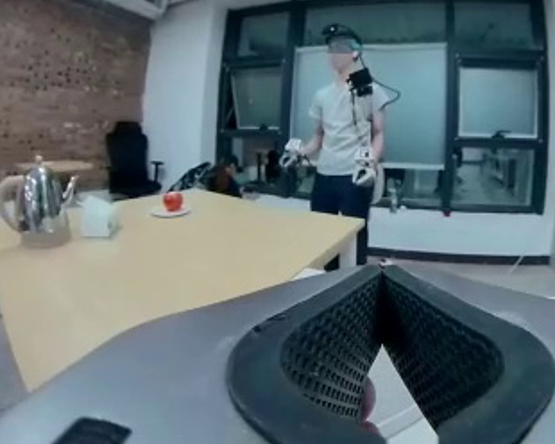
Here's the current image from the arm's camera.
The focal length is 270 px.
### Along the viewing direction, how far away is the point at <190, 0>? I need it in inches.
The camera is 105.3 inches from the point at <190, 0>.

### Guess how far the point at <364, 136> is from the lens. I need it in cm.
Roughly 128.1 centimeters.

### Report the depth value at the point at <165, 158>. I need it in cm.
Estimated at 331.5 centimeters.

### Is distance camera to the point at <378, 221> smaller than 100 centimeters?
No.

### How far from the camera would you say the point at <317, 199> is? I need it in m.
I'd say 1.562 meters.

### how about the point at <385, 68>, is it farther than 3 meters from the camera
No.

